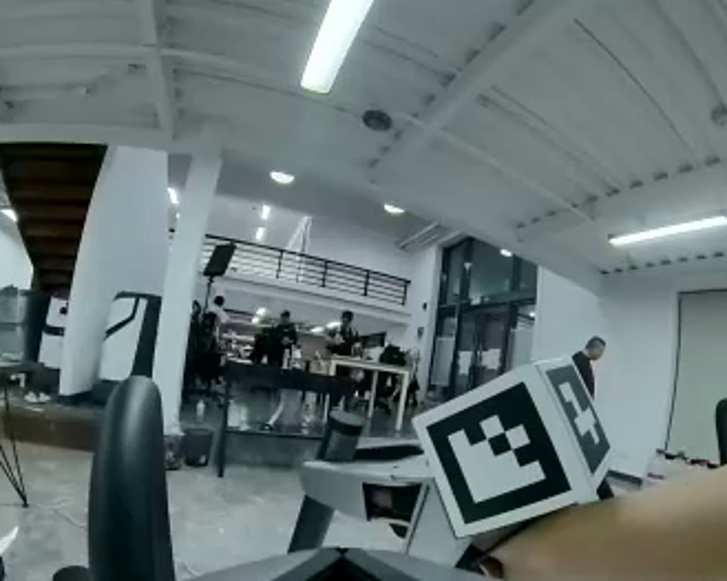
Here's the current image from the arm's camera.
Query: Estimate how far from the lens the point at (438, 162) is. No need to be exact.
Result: 311 cm.
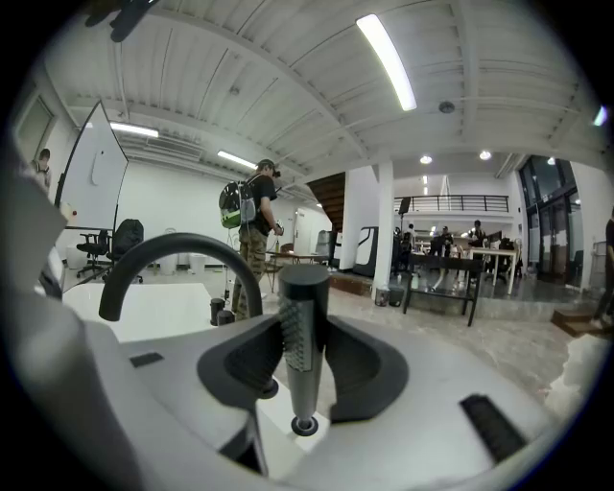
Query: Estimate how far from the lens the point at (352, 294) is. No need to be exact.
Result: 258 cm.
